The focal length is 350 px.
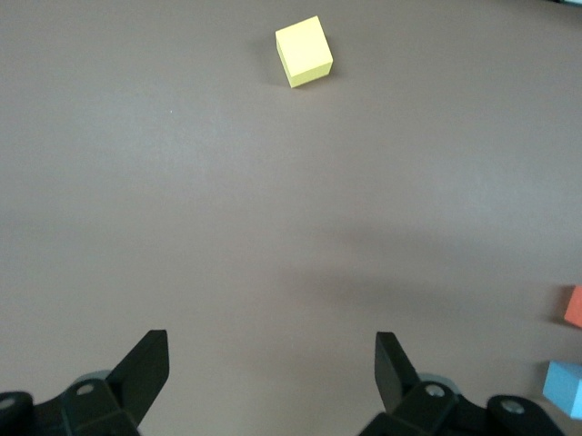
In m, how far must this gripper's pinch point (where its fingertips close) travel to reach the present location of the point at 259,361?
0.451

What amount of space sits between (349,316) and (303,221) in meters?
0.174

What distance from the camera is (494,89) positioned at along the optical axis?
54.0 centimetres

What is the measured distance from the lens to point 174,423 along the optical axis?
0.590 metres

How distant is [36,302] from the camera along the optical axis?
56.7cm

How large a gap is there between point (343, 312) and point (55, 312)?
47.0 cm

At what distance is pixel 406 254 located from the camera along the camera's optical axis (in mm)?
565

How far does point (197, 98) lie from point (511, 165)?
19.71 inches

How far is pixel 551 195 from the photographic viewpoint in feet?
1.829

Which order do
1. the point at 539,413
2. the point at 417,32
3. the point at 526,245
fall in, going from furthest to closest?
the point at 526,245 > the point at 417,32 > the point at 539,413

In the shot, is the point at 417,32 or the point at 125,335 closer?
the point at 417,32

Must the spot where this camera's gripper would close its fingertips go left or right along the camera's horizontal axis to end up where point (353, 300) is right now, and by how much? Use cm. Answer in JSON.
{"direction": "right", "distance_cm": 10.7}

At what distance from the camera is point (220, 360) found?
0.580 metres

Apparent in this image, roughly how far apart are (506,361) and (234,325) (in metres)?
0.458

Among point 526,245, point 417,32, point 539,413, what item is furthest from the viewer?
point 526,245

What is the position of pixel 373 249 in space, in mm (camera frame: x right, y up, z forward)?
(127, -44, 563)

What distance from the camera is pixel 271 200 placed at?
55.4 centimetres

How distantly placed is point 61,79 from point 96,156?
126mm

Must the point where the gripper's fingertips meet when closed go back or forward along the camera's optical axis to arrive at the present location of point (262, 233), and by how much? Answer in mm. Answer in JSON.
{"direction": "forward", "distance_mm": 395}

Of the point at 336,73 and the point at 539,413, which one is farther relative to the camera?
the point at 336,73

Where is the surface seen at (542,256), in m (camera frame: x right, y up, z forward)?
(0.404, -0.057, 0.568)

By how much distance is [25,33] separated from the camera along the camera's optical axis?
527 mm

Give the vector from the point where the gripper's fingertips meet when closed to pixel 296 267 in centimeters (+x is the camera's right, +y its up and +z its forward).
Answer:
(1.5, -1.1, 40.1)

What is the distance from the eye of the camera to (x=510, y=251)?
566 mm

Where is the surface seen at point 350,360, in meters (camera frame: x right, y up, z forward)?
(0.094, -0.229, 0.582)

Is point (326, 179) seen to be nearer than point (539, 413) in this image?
No

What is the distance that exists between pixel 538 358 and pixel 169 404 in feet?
2.049
